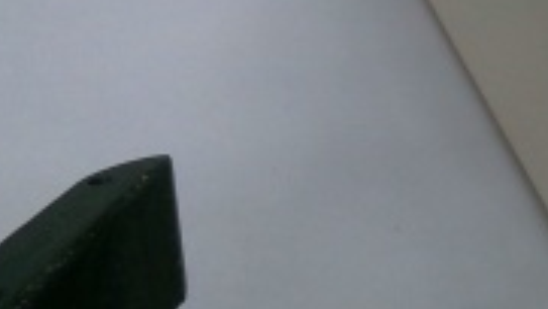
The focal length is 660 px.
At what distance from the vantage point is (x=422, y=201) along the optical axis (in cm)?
19.2

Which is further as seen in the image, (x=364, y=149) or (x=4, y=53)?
(x=4, y=53)

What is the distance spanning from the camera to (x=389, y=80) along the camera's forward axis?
9.01 inches

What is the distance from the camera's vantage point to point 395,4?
10.17 inches

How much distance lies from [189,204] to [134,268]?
108 millimetres

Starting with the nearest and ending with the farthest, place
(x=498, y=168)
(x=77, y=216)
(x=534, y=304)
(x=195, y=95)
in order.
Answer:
(x=77, y=216) → (x=534, y=304) → (x=498, y=168) → (x=195, y=95)

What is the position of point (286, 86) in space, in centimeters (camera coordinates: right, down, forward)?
(0.5, -2.3, 22.8)

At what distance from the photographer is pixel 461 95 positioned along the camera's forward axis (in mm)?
222

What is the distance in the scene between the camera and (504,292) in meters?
0.170

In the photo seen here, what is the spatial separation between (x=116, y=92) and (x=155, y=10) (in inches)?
1.80

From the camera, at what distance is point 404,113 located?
0.217 m

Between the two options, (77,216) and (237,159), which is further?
(237,159)

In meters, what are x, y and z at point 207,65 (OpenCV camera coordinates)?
(-0.022, -0.031, 0.236)

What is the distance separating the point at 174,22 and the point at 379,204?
11.0 cm

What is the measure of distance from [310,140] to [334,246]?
4.1 cm

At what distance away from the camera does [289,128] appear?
0.704 feet

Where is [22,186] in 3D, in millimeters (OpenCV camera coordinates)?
(-69, 9, 202)

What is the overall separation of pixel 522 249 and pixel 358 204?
0.049 meters

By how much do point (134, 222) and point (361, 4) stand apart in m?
0.191

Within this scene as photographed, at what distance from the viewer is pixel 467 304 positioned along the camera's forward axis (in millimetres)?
168

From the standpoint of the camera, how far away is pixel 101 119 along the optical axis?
220mm

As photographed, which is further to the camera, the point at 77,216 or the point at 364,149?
the point at 364,149

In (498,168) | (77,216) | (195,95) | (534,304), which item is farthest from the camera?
(195,95)
